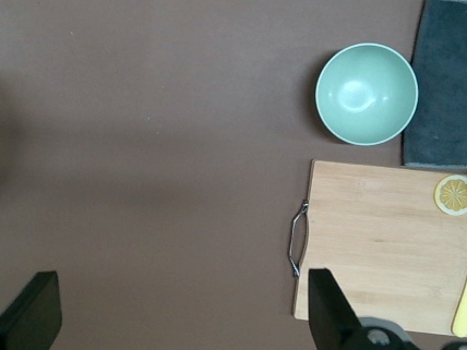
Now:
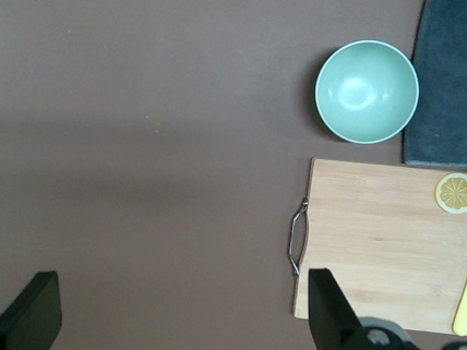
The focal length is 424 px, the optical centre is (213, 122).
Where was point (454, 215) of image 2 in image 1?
[453, 217]
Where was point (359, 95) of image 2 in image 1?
[359, 97]
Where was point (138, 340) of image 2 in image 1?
[138, 341]
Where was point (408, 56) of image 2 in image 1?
[408, 58]
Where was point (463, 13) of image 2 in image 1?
[462, 17]
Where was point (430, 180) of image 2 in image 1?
[429, 182]
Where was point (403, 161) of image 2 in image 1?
[402, 163]
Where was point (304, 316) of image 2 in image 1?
[305, 317]
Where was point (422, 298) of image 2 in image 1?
[422, 299]
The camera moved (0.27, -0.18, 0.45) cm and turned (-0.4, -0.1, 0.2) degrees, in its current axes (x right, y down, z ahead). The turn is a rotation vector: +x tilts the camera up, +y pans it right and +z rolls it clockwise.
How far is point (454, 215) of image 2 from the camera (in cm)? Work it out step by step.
In image 1: (453, 217)
Lens distortion: small
Without the rotation = (453, 217) rotated by (0.4, 0.1, -0.2) degrees = (454, 213)
Shift in y = 213 - 215 = -2 px, too small to triangulate
Estimated depth ≈ 59.1 cm
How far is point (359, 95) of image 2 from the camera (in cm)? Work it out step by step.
In image 1: (359, 97)
Lens distortion: small
Without the rotation = (359, 97) rotated by (0.4, 0.1, -0.2) degrees = (360, 94)
Shift in x = 360 - 359 = 1 px, too small to triangulate
Estimated depth ≈ 58.1 cm
